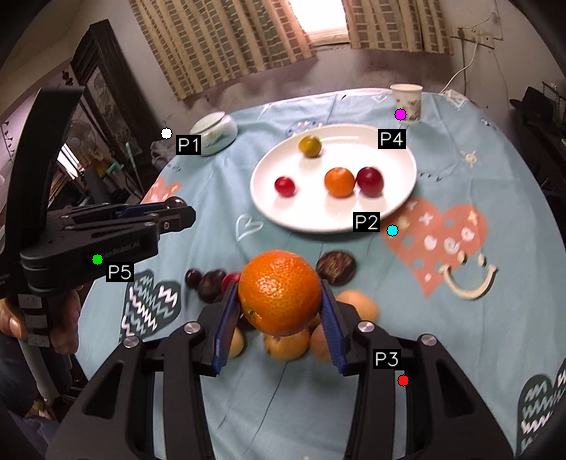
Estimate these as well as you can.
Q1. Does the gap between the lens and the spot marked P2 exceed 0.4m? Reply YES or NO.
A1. NO.

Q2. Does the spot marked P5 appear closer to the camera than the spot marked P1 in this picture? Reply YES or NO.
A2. YES.

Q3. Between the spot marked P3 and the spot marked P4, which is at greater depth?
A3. The spot marked P4.

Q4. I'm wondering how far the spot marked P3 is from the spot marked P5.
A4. 0.242m.

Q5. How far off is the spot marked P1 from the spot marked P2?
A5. 1.785m.

